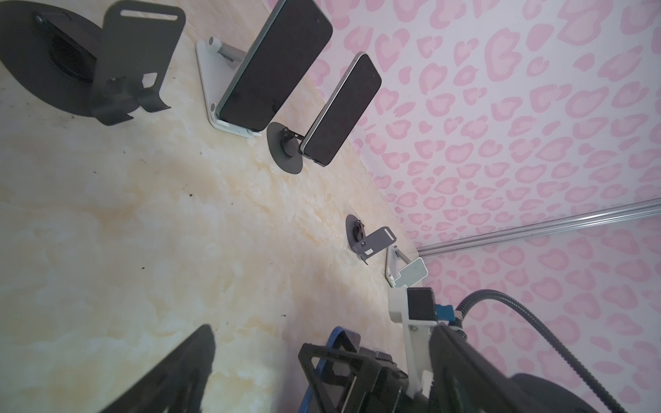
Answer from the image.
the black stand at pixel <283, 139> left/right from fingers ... Left by 5.8 centimetres.
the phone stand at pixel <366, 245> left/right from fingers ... Right by 9.5 centimetres.
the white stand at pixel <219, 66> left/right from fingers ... Left by 12.7 centimetres.
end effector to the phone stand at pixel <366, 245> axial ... 32.5 centimetres.
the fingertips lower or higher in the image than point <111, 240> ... Lower.
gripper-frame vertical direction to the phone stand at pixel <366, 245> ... Down.
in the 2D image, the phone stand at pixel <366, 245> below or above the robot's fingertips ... Above.
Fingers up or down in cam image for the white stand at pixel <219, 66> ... Up.
